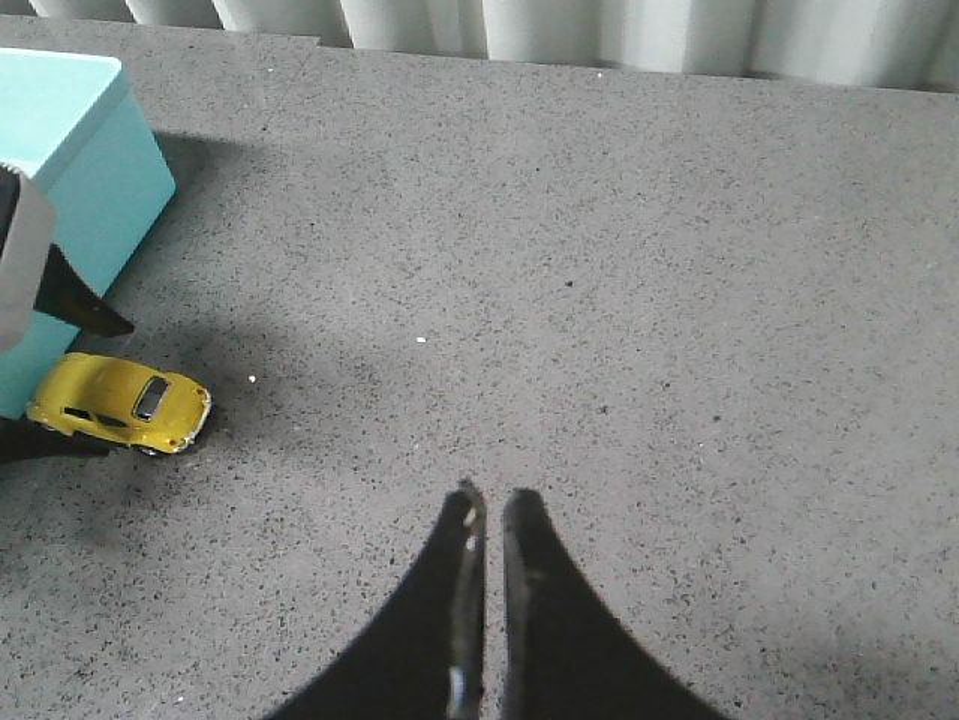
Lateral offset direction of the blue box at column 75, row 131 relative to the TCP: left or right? The answer is left.
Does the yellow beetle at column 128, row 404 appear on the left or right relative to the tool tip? Pretty sure it's left.
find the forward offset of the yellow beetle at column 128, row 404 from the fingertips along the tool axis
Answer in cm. The yellow beetle at column 128, row 404 is 27.3 cm ahead.
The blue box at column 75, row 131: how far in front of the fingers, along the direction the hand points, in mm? Roughly 357 mm ahead of the tips.
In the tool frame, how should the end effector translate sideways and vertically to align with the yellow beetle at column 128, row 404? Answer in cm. It's 19.3 cm to the left and 10.3 cm down.
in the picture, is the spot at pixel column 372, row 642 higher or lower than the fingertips In the picture, the spot at pixel column 372, row 642 appears lower than the fingertips.
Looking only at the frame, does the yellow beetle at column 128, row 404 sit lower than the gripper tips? No.
